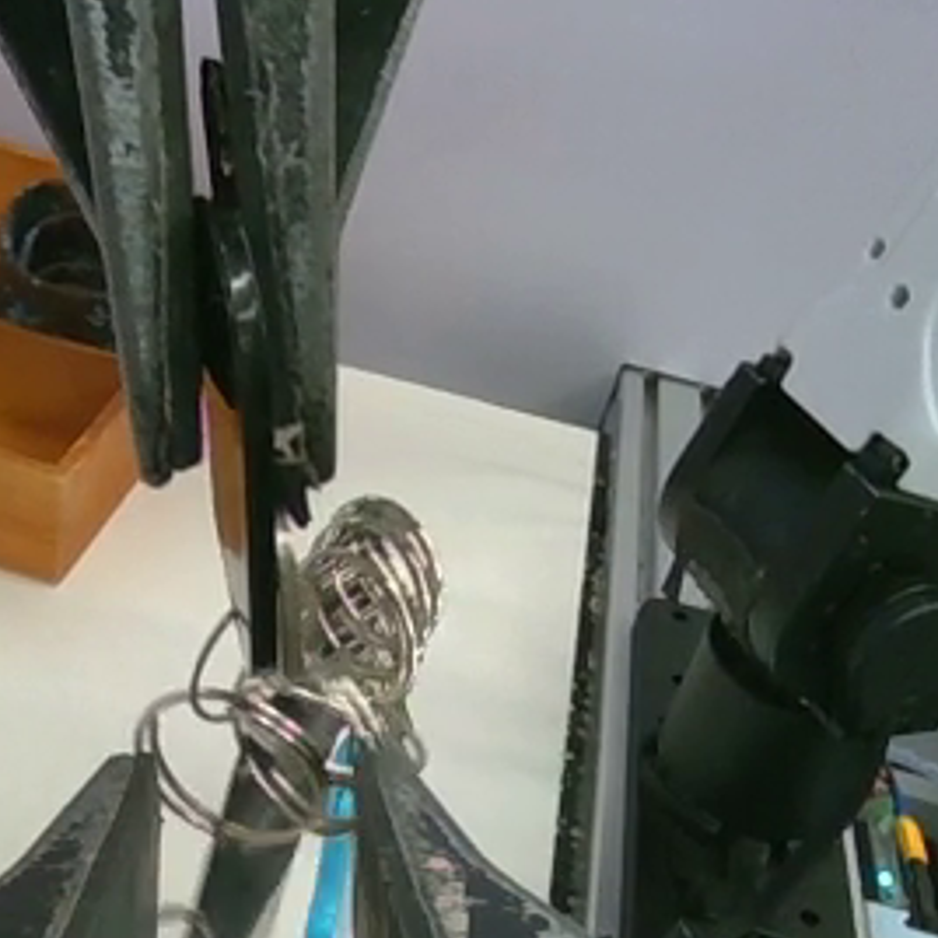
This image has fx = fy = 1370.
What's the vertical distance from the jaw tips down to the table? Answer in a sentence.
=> The tips are 0.209m up.
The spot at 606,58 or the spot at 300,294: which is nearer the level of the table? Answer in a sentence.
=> The spot at 606,58 is lower.
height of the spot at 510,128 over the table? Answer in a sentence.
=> It's 0.108m up.
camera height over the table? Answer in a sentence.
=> The camera is at 0.316m.
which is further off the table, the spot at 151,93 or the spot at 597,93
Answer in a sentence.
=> The spot at 151,93 is higher.
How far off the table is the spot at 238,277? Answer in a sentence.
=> It's 0.271m up.
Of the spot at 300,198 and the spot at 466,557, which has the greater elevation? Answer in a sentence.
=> The spot at 300,198 is higher.
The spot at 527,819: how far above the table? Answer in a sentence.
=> It's 0.000m up.
